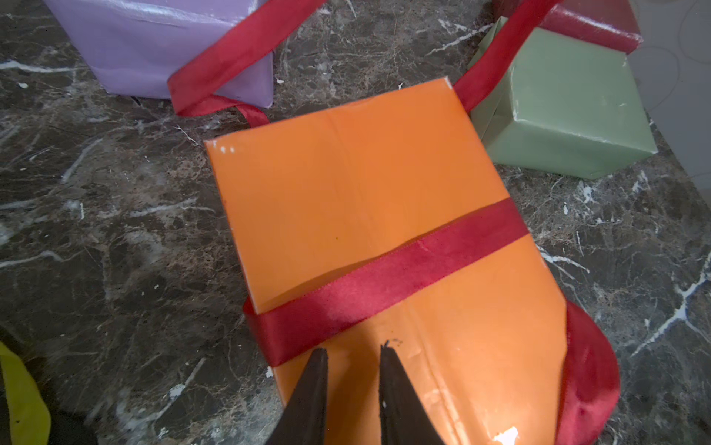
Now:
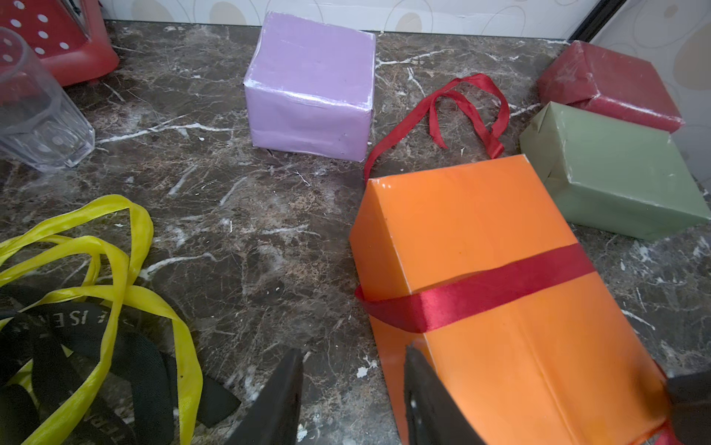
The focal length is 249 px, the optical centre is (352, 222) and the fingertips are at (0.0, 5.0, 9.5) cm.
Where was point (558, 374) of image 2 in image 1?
[464, 382]
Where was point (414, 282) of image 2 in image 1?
[261, 294]
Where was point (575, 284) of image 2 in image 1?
[499, 256]
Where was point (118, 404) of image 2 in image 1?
out of view
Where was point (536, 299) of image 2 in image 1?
[444, 286]
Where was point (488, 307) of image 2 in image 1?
[371, 313]
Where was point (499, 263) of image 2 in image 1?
[394, 243]
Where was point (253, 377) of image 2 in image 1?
[128, 401]
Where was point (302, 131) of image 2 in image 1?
[166, 66]
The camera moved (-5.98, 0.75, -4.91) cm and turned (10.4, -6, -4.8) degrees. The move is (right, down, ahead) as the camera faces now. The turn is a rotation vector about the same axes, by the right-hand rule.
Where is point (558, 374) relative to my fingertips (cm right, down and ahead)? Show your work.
In image 1: (464, 382)
Lens distortion: small
Without the rotation = (464, 382) rotated by (-10.4, 6, 4.8) degrees = (499, 481)
Parallax in y = 481 - 374 = 107 px
Pixels from centre = 481 - 222 = 259 px
Depth = (focal length · move down - pixels from centre · move ahead) / parallax = (249 · 0.75 - 259 · (-4.91)) / 107 = (186.75 - (-1271.69)) / 107 = 1458.44 / 107 = 13.6 cm
Right of the camera ≈ 11.3 cm
Down from the camera ≈ 7.8 cm
From the fingertips = (right, down, depth) - fingertips = (11.3, 7.8, 13.6) - (0.0, 5.0, 9.5) = (11.3, 2.8, 4.1) cm
Between the fingers? no
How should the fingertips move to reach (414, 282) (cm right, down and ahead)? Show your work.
In image 1: (261, 294)
Lens distortion: small
Without the rotation = (261, 294) rotated by (-10.4, 6, 4.8) degrees = (277, 335)
Parallax in x = 277 - 414 = -137 px
Pixels from centre = 277 - 352 = -75 px
Depth = (focal length · move right - pixels from centre · move ahead) / parallax = (249 · (-5.98) - (-75) · (-4.91)) / (-137) = (-1489.02 - 368.25) / (-137) = -1857.27 / (-137) = 13.6 cm
Right of the camera ≈ 3.4 cm
Down from the camera ≈ 3.1 cm
From the fingertips = (right, down, depth) - fingertips = (3.4, 3.1, 13.6) - (0.0, 5.0, 9.5) = (3.4, -1.9, 4.1) cm
Between the fingers? no
